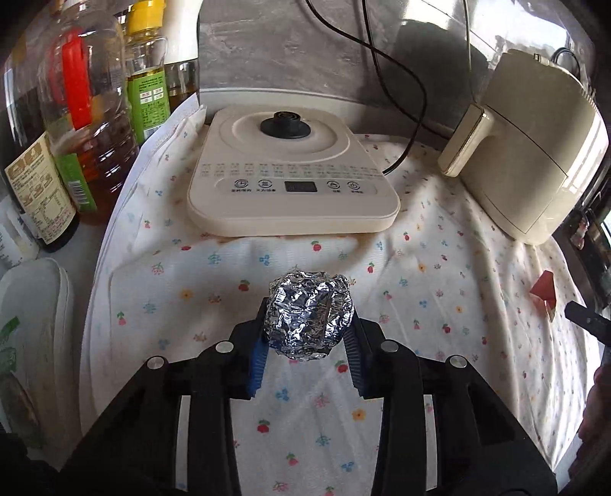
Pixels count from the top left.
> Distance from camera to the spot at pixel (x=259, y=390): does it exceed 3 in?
Yes
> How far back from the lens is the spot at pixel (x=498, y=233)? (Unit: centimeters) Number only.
24.0
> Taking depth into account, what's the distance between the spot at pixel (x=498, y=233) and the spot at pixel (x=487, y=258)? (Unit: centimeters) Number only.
9.3
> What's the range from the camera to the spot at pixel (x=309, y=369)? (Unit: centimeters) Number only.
11.8
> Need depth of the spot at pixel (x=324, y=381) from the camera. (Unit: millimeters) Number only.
115
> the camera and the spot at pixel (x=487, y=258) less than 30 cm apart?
Yes
